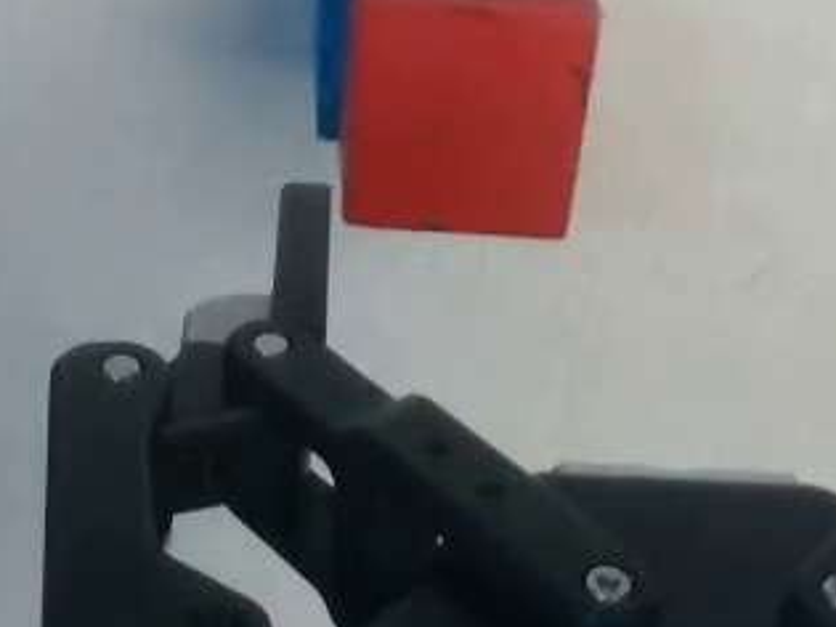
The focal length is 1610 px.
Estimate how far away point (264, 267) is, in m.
0.456
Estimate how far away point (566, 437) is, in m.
0.491
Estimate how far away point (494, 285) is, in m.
0.462
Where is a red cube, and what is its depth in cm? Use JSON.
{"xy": [473, 25], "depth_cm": 31.8}
